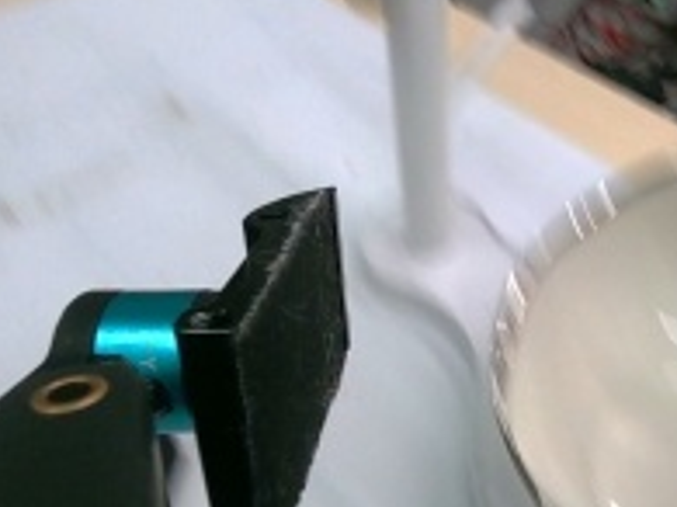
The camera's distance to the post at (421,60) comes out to 10 inches.
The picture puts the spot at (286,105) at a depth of 17 inches.
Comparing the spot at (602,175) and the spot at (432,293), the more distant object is the spot at (602,175).
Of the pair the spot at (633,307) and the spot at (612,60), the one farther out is the spot at (612,60).
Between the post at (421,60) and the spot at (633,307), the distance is 4 inches.
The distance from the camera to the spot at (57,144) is 17 inches.
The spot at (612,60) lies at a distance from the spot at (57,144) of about 54 inches.
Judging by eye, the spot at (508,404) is 8 inches from the camera.
